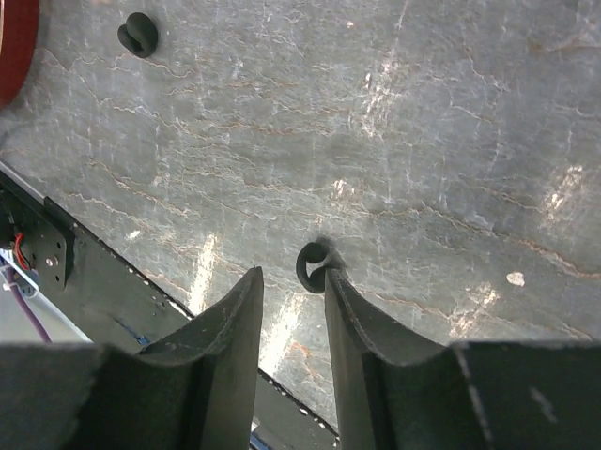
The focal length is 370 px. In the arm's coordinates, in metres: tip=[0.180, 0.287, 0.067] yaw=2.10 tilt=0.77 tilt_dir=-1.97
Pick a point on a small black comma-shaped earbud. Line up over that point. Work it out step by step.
Small black comma-shaped earbud: at (304, 265)
Going straight down, the gripper lands at: (348, 239)
Error right in the image ≈ -0.024 m
Error up in the image ≈ -0.019 m
Image right, in the arm's axes = (cos(yaw), sin(yaw)) = (cos(2.10), sin(2.10)) = (-0.505, 0.863)
Image up, in the arm's axes = (-sin(yaw), cos(yaw)) = (-0.863, -0.505)
Move = error right × image right + error up × image up = -0.024 × (-0.505, 0.863) + (-0.019) × (-0.863, -0.505) = (0.029, -0.011) m
Target = tip + move = (0.180, 0.287) + (0.029, -0.011) = (0.209, 0.276) m
Length of the move = √(0.029² + (-0.011)²) = 0.031 m
Lined up to begin with (within 0.02 m)? 0.031 ≥ 0.02, so no
